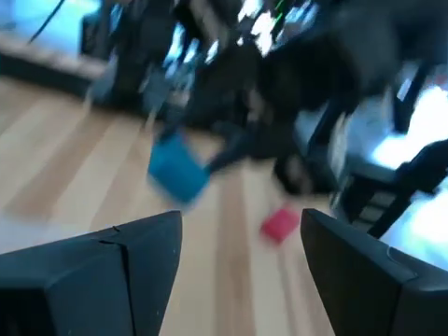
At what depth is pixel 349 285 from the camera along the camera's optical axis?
0.076 m

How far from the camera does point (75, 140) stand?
416 millimetres

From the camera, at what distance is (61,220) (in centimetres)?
30.1

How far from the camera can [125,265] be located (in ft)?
0.205

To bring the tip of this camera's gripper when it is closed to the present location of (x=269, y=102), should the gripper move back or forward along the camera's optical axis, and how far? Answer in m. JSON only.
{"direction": "forward", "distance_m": 0.105}

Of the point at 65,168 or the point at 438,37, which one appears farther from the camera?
the point at 65,168

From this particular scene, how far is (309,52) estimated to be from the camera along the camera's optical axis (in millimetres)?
198

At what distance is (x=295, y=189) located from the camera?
257 millimetres

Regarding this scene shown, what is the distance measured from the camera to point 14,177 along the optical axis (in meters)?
0.326

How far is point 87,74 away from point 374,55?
545mm

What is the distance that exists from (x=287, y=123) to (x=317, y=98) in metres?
0.026

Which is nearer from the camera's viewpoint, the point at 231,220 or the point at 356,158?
the point at 231,220

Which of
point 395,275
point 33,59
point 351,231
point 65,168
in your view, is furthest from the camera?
point 33,59

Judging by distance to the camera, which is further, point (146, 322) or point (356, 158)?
point (356, 158)

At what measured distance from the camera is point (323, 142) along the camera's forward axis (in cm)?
54.2

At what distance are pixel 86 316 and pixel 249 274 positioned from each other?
0.978 ft

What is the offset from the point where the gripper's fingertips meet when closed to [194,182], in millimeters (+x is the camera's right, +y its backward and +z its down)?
(-22, -51, -12)

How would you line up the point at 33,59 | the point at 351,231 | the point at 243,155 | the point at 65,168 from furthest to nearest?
the point at 33,59 → the point at 65,168 → the point at 243,155 → the point at 351,231

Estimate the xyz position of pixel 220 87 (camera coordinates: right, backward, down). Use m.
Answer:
(-0.003, -0.200, -0.053)

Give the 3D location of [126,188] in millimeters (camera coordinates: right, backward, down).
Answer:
(-121, -371, 25)

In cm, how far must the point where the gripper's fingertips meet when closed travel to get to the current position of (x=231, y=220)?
28.0

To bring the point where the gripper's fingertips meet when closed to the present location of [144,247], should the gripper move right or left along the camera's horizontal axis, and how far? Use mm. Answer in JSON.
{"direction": "left", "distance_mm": 25}

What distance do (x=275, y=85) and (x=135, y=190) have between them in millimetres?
233

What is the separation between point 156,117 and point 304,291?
1.166 ft

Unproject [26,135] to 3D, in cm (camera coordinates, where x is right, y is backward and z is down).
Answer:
(-26.2, -38.9, -4.3)

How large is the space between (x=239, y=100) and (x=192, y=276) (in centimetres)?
18.5

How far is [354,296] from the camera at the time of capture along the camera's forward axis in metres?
0.074
